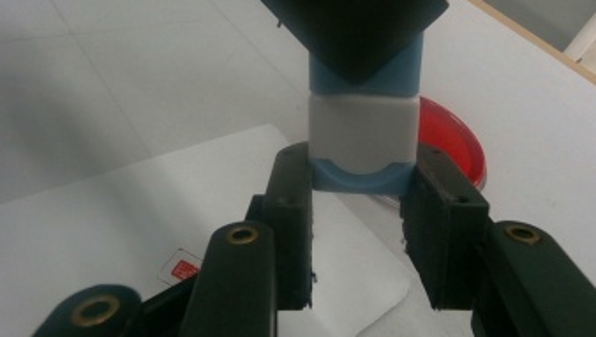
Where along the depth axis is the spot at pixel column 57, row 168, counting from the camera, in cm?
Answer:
Its depth is about 15.4 centimeters.
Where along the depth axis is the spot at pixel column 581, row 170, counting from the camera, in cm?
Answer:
Its depth is about 24.3 centimeters.
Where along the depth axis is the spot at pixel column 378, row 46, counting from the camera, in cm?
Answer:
Its depth is about 8.1 centimeters.
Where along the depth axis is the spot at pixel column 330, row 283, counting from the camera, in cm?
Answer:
Its depth is about 15.0 centimeters.
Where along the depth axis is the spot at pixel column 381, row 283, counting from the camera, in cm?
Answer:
Its depth is about 15.4 centimeters.
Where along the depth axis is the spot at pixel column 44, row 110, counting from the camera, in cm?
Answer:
Its depth is about 17.1 centimeters.
